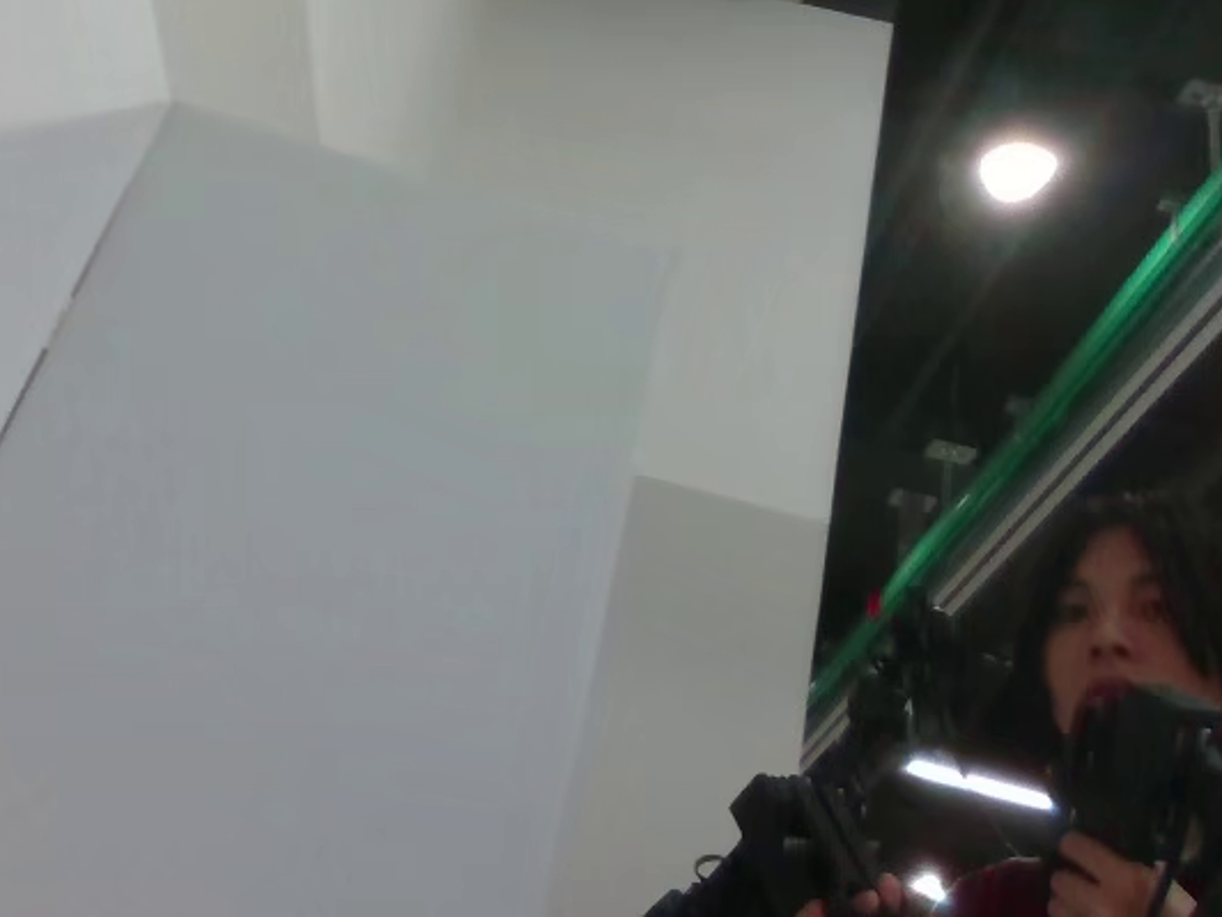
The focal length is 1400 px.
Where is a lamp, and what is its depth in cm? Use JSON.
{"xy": [1014, 171], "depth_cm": 377.6}
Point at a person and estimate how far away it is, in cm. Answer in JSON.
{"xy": [1119, 621], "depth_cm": 109.3}
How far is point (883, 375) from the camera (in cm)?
481.1
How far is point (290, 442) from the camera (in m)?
0.92
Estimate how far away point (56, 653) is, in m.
0.83
